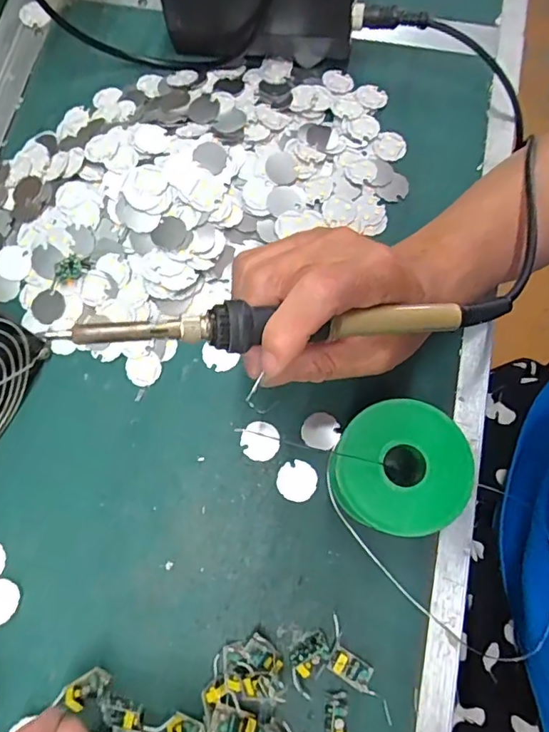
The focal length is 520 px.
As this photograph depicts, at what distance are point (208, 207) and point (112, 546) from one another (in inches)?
9.25

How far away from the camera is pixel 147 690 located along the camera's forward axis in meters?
0.31

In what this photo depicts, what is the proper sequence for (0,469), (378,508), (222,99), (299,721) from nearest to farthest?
1. (378,508)
2. (299,721)
3. (0,469)
4. (222,99)

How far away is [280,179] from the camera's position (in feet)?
1.25

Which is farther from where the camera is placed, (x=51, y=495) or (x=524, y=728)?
(x=524, y=728)

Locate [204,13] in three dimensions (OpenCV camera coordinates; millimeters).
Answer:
(-53, -262, 379)

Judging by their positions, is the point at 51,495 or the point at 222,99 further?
the point at 222,99

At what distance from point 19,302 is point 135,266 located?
9.1 cm

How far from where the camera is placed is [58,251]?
14.17 inches

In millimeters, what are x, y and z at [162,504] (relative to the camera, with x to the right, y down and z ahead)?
(-73, 89, 332)

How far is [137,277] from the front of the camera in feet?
1.17

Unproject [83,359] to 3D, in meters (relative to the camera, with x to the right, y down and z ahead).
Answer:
(-0.133, -0.005, 0.355)

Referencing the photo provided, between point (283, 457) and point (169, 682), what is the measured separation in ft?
0.49

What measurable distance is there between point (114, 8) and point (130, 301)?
0.884ft

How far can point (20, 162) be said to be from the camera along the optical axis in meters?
0.38

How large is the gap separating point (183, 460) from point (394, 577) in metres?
0.15

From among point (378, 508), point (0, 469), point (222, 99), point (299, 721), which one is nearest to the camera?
point (378, 508)

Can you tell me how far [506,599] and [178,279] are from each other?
1.131ft

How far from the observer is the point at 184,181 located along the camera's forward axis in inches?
14.13

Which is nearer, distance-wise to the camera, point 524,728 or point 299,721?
point 299,721

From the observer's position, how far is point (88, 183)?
14.23 inches

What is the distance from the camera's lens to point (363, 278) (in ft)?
0.70

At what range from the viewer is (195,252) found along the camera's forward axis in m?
0.35
